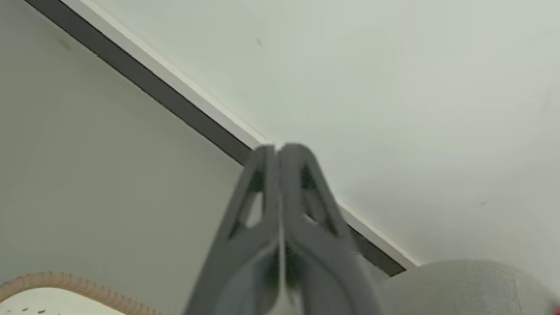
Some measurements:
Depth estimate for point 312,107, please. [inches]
30.7 inches.

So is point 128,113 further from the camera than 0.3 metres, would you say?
Yes.

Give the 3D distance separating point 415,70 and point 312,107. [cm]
16.3 centimetres.

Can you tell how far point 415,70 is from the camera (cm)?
71.9 centimetres.

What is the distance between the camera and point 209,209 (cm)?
77.3 centimetres.

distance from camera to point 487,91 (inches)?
28.8 inches.

